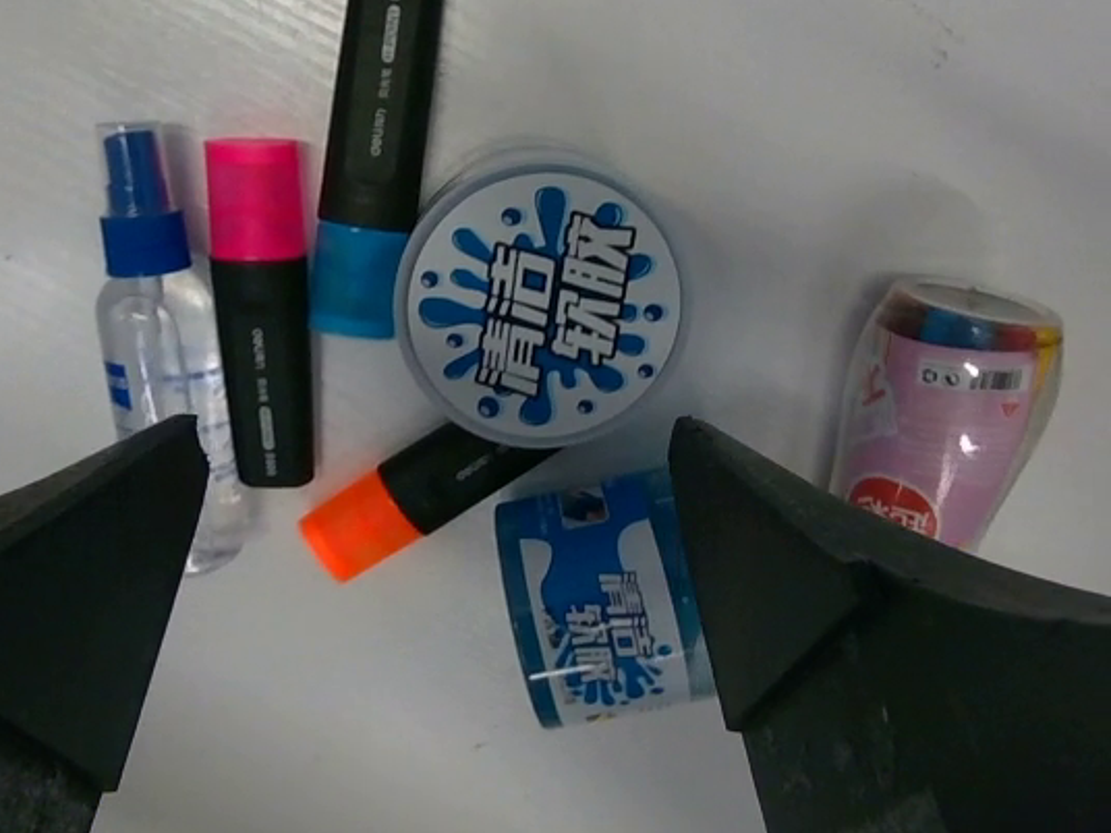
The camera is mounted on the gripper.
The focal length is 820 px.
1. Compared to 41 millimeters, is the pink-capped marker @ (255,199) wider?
No.
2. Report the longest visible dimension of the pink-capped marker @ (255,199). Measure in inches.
4.1 inches.
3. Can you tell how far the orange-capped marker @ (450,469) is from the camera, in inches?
9.6 inches.
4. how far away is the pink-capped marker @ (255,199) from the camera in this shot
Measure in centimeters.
22.2 centimeters.
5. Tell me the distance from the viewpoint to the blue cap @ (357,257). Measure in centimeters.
22.6 centimeters.
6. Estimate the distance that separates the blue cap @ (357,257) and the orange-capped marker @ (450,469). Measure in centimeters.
6.9 centimeters.
